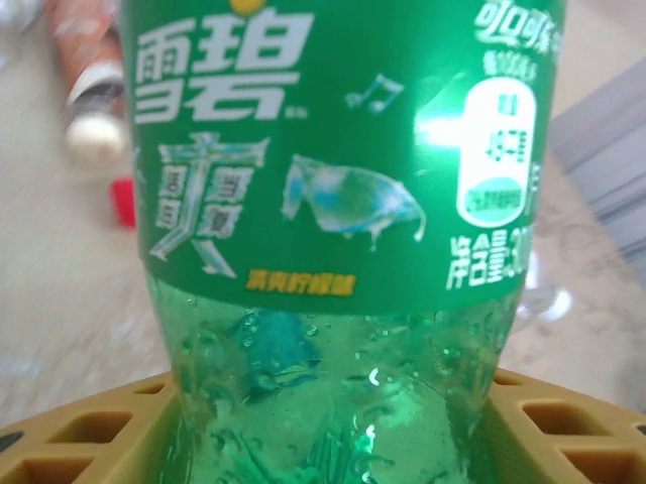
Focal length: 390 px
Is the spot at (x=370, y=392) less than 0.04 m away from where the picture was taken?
no
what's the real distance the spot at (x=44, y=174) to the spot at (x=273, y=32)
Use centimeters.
26.2 cm
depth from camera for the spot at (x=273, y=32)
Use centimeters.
4.9 cm
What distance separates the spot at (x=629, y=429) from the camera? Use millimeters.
61 mm
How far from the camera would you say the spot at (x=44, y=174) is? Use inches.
9.8 in
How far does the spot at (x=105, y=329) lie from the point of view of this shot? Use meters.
0.223 m
